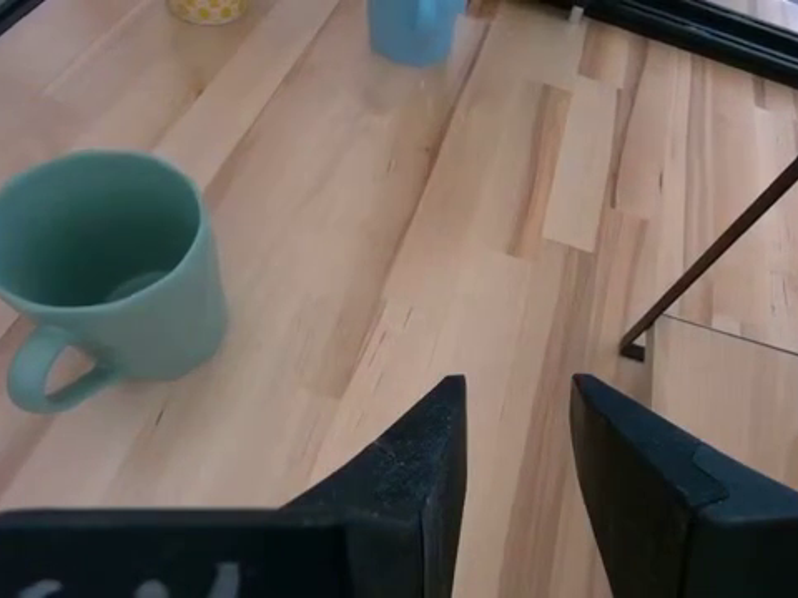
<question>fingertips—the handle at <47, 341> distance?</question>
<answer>21.2 cm</answer>
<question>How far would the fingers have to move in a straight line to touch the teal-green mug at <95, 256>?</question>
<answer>27.7 cm</answer>
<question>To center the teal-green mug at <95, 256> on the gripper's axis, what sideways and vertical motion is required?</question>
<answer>Left 21.3 cm, down 2.1 cm</answer>
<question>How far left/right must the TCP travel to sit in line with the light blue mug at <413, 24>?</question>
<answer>Left 6.2 cm</answer>
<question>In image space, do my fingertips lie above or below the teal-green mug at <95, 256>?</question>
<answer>Below</answer>
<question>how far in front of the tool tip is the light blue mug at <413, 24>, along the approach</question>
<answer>39.2 cm</answer>
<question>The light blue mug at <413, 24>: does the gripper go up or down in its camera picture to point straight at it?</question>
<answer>Up</answer>
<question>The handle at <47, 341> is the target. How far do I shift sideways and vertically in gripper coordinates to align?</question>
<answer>Left 18.4 cm, down 3.4 cm</answer>
